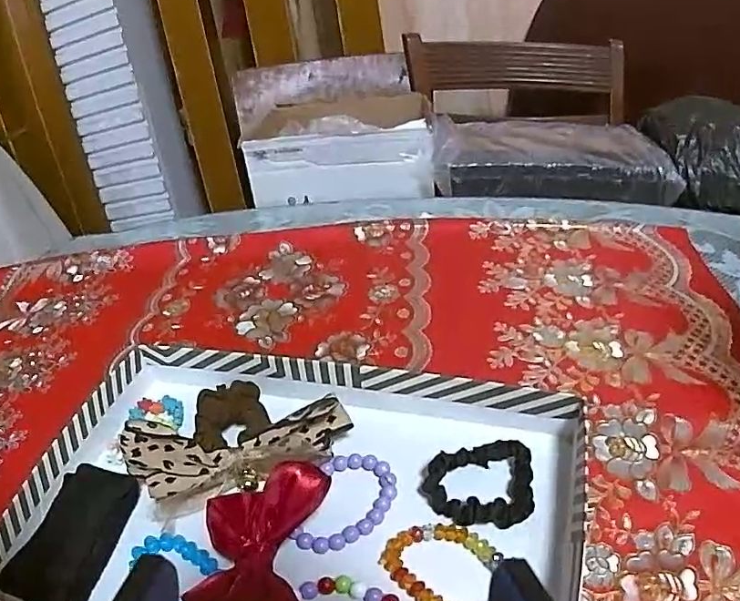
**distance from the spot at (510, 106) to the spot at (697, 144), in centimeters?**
50.9 cm.

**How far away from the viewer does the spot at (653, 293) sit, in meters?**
0.483 m.

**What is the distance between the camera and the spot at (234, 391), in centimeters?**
37.1 cm.

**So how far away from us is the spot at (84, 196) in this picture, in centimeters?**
121.6 cm.

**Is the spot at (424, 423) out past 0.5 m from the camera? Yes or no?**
No.

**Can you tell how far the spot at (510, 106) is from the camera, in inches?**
45.8 in.

